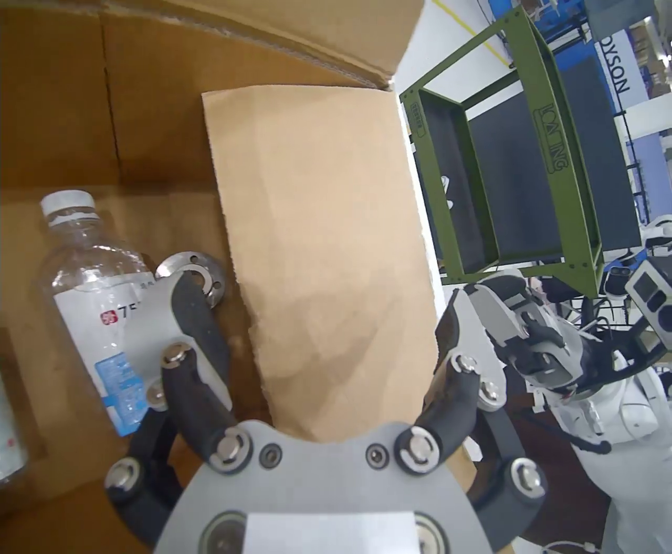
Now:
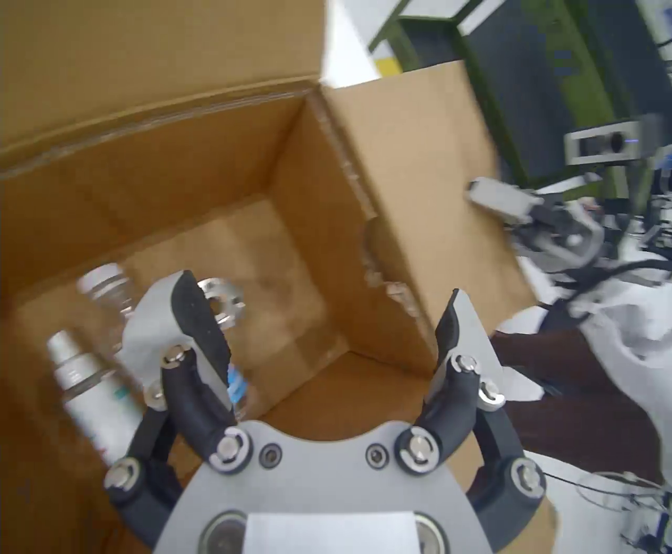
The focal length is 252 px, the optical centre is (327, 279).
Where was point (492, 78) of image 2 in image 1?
[483, 162]
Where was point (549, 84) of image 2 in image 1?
[529, 178]
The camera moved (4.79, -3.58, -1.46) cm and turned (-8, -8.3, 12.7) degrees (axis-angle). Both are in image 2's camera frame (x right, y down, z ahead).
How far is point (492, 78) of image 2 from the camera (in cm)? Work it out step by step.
Match in image 1: (483, 162)
Lens distortion: too large to triangulate
Depth ≈ 90.5 cm
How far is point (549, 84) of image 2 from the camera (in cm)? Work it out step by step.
Match in image 1: (529, 178)
Lens distortion: too large to triangulate
Depth ≈ 78.8 cm
